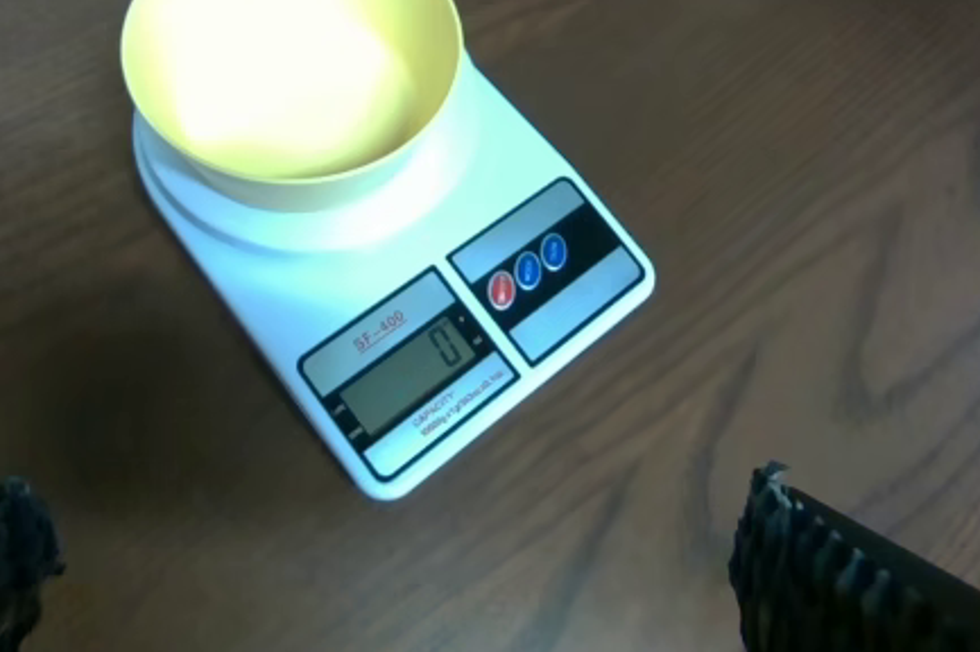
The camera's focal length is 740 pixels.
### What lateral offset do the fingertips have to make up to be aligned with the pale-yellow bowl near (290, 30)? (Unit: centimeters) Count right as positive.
-4.5

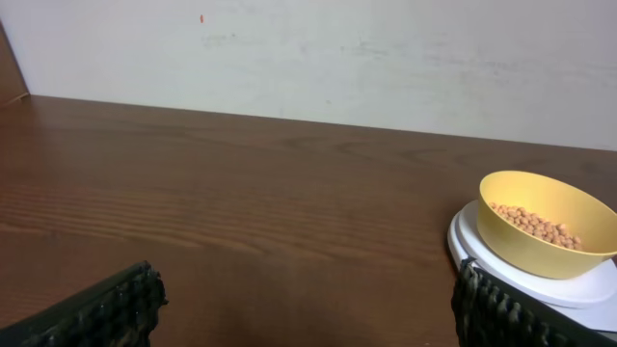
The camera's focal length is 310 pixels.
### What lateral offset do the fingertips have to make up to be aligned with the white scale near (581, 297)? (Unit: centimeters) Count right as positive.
22.9

